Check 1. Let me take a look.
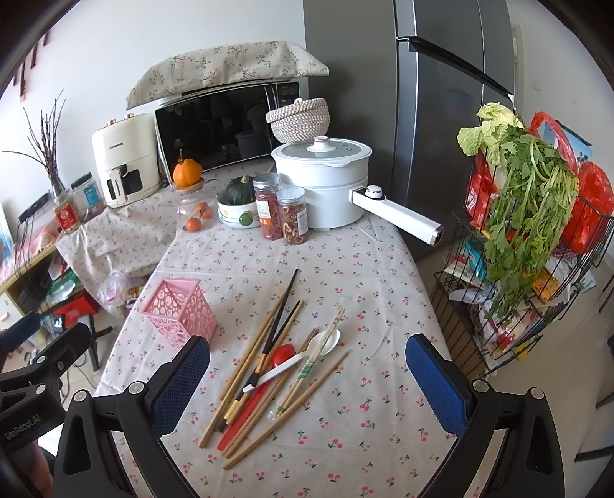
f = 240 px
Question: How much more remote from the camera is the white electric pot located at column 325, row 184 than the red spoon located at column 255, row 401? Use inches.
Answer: 7.5 in

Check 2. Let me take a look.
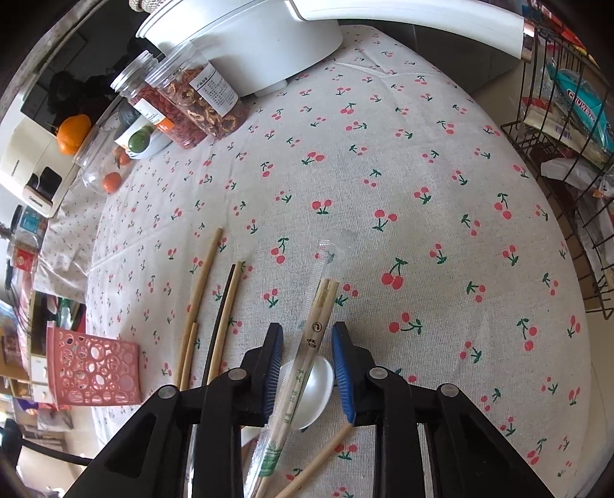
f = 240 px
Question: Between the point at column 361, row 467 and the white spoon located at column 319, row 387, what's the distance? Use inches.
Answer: 2.2 in

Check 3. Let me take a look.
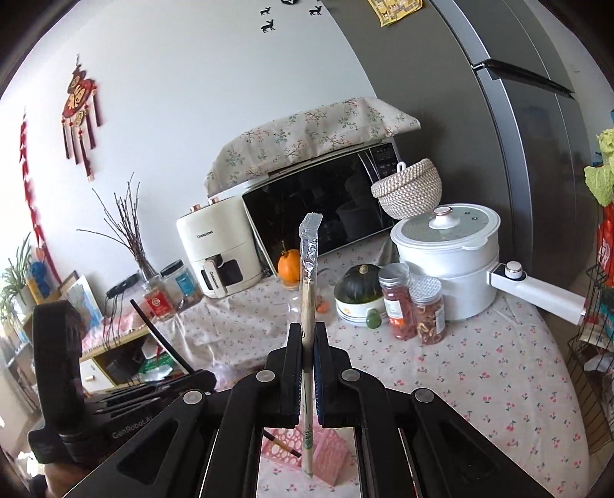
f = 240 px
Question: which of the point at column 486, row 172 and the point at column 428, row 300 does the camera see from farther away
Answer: The point at column 486, row 172

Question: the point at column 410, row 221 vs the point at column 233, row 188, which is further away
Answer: The point at column 233, row 188

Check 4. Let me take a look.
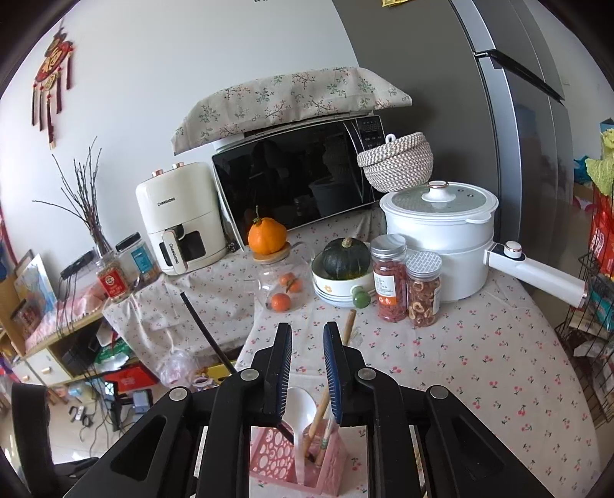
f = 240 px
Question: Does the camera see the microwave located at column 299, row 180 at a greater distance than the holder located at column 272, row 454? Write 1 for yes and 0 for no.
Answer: 1

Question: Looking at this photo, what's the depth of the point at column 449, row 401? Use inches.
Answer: 2.3 in

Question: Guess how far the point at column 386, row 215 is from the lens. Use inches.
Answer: 16.0 in

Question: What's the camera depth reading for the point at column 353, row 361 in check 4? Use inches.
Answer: 3.5 in

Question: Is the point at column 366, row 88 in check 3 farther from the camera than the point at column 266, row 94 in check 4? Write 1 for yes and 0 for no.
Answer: 1

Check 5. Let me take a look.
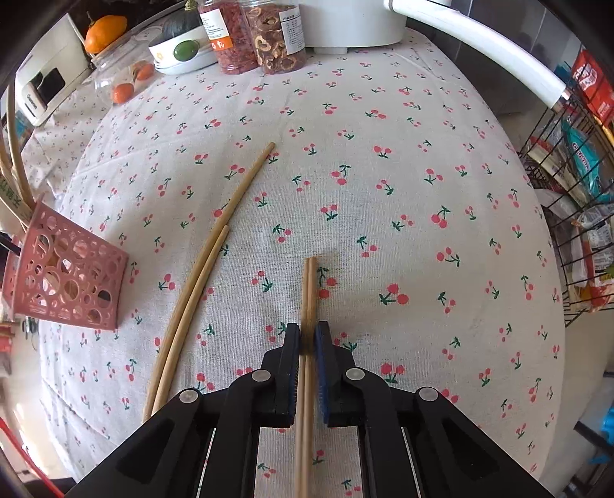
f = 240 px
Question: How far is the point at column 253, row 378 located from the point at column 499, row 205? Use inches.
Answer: 7.9 in

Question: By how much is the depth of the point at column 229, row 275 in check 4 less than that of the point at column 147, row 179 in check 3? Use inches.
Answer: 5.4 in

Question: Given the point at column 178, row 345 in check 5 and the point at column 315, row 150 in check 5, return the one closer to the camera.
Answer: The point at column 178, row 345 in check 5

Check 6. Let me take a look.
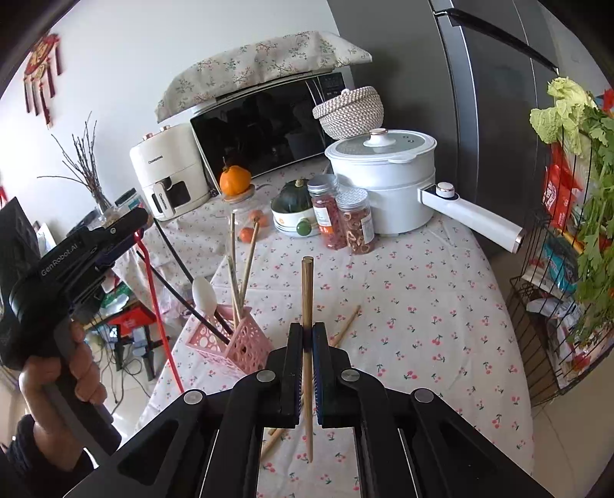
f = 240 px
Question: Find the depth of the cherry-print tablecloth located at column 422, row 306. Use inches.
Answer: 13.1 in

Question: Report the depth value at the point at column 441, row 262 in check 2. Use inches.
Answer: 4.5 in

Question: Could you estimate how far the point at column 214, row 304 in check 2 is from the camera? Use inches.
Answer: 6.4 in

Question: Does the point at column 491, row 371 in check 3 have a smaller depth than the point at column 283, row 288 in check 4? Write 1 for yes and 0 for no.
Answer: 1

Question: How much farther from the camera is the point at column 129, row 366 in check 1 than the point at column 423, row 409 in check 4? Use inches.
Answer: 9.4 in

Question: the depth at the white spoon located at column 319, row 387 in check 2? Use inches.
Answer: 4.5 in

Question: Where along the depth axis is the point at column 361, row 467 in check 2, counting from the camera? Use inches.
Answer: 3.8 in

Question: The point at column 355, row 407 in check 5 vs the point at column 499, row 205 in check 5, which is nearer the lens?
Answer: The point at column 355, row 407 in check 5

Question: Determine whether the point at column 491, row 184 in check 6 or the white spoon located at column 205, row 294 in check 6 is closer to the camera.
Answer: The white spoon located at column 205, row 294 in check 6

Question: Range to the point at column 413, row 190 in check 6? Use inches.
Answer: 15.1 in

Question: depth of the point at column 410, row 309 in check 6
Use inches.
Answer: 13.3 in

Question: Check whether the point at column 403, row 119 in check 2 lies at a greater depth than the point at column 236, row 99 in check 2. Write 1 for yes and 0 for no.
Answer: 0

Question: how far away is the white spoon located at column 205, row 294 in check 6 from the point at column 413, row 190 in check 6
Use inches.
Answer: 15.1 in

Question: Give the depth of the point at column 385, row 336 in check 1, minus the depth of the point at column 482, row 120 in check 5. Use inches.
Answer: 7.1 in

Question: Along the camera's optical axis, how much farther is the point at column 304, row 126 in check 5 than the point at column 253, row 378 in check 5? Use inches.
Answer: 3.7 in

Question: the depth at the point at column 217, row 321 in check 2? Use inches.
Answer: 6.0 in

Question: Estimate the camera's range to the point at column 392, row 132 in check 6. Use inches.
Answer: 18.3 in

